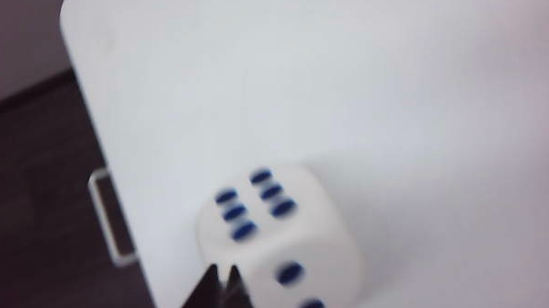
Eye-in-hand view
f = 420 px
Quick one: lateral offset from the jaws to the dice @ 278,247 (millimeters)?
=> 16 mm to the right.
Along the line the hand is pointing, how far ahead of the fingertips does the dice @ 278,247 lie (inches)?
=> 3.4 in forward.
